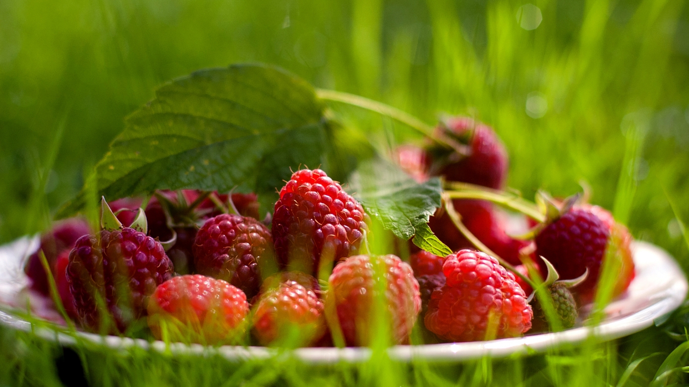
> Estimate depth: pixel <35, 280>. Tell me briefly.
The photo places pixel <35, 280> at a depth of 7.6in.
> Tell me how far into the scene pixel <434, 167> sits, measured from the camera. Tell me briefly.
From the viewpoint of this photo, pixel <434, 167> is 8.7in away.
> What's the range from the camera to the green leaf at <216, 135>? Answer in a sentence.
Seen from the camera, the green leaf at <216, 135> lies at a depth of 7.5in.
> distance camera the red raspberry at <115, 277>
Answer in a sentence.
From where the picture was taken, the red raspberry at <115, 277> is about 6.1in away.
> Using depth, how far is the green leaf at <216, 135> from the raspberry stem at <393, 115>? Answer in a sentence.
The actual distance between the green leaf at <216, 135> and the raspberry stem at <393, 115> is close to 2.1in.
